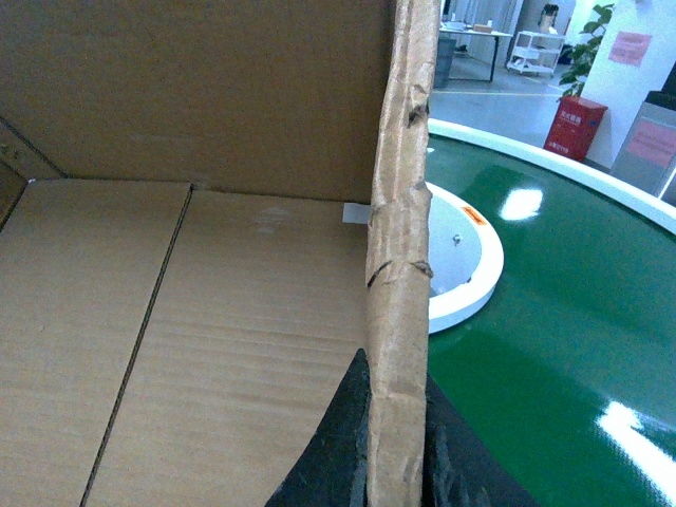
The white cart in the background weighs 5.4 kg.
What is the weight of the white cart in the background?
5.4 kg
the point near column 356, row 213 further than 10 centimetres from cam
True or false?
true
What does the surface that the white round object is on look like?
Shiny and green
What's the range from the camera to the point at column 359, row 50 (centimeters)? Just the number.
19.7
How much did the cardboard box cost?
The photo doesn't show what the cardboard box cost, so I can't tell.
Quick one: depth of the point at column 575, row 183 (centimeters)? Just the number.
123.7
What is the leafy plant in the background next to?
A red box
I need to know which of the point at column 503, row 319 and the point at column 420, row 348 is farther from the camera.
point at column 503, row 319
